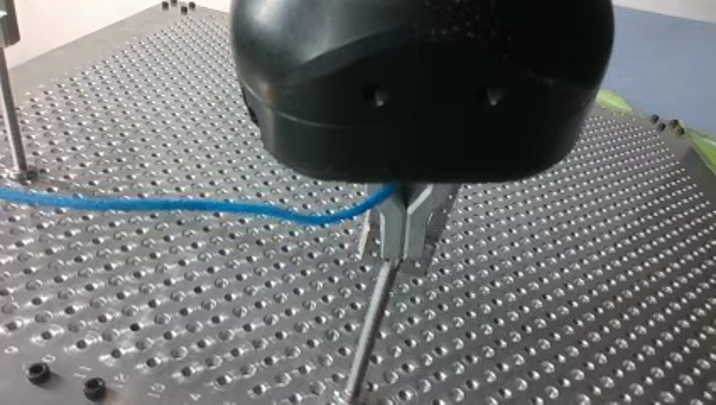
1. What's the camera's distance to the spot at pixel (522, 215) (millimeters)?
486 millimeters
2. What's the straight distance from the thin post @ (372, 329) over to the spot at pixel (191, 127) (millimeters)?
332 millimeters
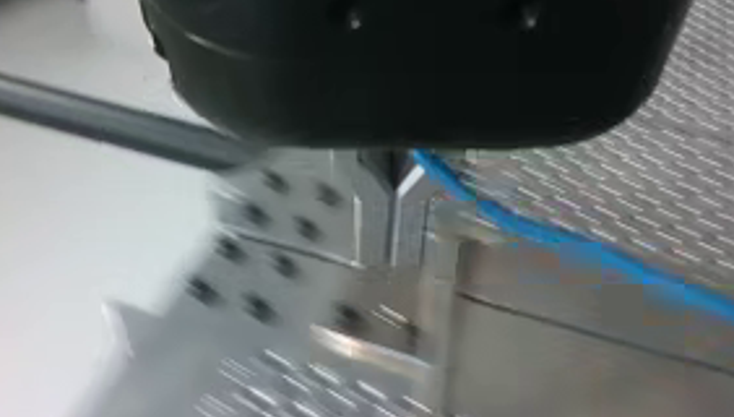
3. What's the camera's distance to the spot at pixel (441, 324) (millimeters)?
357 millimeters
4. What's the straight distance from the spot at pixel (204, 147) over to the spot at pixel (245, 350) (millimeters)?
202 millimeters
